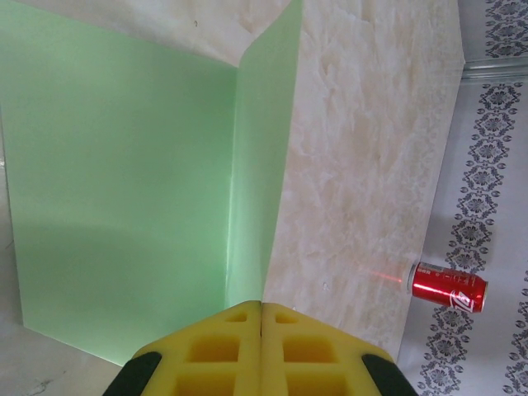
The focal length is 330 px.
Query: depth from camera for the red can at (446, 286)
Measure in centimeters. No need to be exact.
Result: It's 55 cm away.
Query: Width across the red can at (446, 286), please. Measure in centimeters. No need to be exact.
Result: 6 cm or so.
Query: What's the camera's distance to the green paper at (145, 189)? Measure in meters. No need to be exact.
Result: 0.13 m, roughly.
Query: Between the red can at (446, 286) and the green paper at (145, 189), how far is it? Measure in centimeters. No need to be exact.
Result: It comes to 57 cm.
